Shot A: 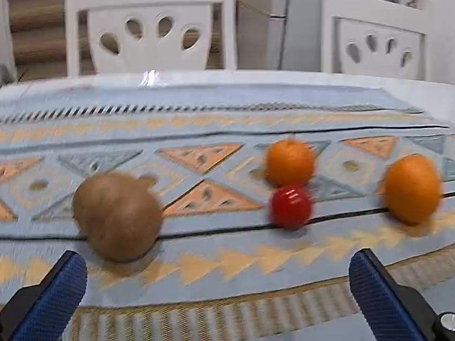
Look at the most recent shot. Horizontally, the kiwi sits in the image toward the left.
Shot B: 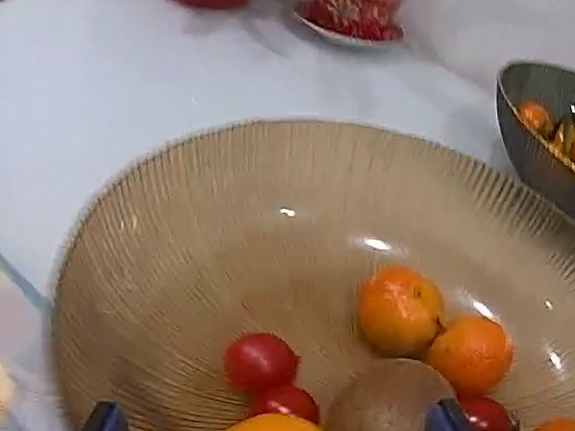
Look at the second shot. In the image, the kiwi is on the right.
